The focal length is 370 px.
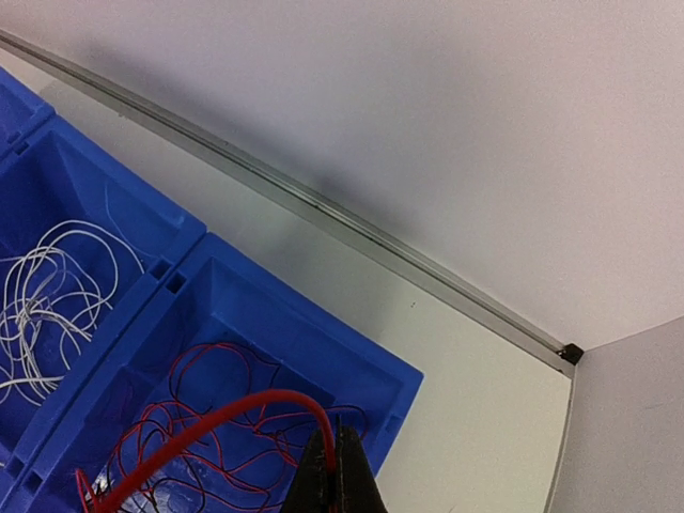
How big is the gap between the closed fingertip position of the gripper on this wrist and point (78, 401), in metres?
0.13

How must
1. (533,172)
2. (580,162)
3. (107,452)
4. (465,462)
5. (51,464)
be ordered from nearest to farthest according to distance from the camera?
(51,464) < (107,452) < (580,162) < (533,172) < (465,462)

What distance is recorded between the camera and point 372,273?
358mm

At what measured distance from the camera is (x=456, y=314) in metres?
0.37

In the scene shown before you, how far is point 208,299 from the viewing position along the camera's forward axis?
9.81 inches

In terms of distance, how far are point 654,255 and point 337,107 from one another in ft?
1.10

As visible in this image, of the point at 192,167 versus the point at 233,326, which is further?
the point at 192,167

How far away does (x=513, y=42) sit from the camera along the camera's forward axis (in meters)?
0.20

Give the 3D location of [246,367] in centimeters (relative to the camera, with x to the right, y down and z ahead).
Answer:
(-7.0, 8.7, 27.9)

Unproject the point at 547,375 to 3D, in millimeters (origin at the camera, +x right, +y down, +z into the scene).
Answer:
(258, 144, 379)

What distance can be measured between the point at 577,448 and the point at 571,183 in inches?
12.87

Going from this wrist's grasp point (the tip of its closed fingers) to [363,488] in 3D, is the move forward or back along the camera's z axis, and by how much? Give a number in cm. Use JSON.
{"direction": "back", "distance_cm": 2.9}

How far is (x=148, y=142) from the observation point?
1.102 feet

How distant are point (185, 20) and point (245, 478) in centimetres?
39.5

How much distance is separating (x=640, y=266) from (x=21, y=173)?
0.53 m

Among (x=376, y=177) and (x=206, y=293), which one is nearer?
(x=206, y=293)

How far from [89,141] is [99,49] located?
253mm

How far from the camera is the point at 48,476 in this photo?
0.386ft

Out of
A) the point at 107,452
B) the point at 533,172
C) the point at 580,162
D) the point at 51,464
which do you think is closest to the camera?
the point at 51,464

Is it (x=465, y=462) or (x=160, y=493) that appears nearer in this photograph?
(x=160, y=493)

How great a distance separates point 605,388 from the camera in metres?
0.36

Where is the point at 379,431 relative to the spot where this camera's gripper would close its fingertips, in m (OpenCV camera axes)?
(0.026, 0.044, 0.093)

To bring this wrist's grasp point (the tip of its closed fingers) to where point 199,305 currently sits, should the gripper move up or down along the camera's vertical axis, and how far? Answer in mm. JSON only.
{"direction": "up", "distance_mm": 20}

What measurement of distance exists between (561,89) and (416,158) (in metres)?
0.14

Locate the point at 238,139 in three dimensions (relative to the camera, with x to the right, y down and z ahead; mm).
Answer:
(-105, -129, 379)

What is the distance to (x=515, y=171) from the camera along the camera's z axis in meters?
0.28

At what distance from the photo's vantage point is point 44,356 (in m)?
0.22
